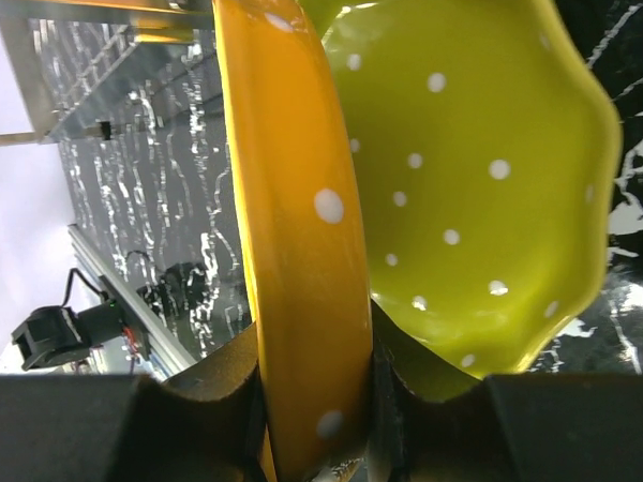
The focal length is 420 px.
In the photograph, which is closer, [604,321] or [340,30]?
[604,321]

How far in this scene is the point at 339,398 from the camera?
86 mm

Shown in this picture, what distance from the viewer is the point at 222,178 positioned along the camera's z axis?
1.123 ft

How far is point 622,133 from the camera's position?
13.5 centimetres

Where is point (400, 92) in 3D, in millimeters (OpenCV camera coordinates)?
(34, -64, 182)

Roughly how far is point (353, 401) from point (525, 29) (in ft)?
0.420

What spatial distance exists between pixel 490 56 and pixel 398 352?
118 mm

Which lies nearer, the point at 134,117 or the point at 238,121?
the point at 238,121

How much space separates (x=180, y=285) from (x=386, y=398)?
45.1 centimetres

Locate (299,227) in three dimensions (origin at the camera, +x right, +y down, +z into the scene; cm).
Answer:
(-0.4, -0.2, 7.9)

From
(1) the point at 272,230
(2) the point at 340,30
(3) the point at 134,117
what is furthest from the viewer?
(3) the point at 134,117

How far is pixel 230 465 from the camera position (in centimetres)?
6.0

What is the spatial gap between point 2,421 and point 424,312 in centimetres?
19.1

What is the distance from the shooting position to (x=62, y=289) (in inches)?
37.44

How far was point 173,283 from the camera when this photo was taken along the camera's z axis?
504 millimetres

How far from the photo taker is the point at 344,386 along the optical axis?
87 mm

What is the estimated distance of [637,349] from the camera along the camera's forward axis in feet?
0.487

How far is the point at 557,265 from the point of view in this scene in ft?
0.498

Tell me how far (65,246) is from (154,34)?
875 mm

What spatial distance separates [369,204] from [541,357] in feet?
0.346

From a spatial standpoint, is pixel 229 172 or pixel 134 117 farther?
pixel 134 117

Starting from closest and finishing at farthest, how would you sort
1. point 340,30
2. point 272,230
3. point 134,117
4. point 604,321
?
1. point 272,230
2. point 604,321
3. point 340,30
4. point 134,117

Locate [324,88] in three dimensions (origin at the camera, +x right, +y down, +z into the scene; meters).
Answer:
(0.001, -0.031, 0.087)
